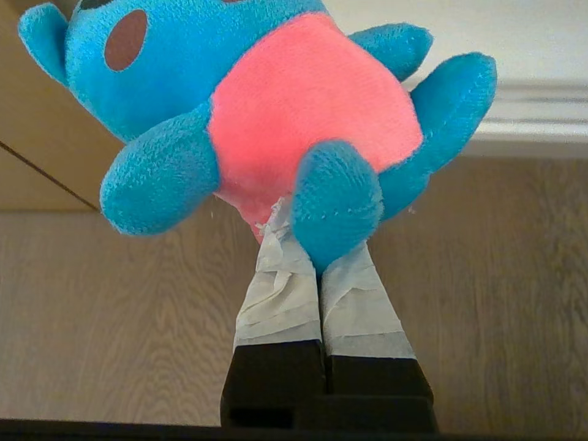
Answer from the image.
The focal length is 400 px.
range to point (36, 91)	35.3 cm
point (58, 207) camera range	66.2 cm
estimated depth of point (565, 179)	71.6 cm
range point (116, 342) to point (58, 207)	25.2 cm
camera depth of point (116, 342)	62.8 cm
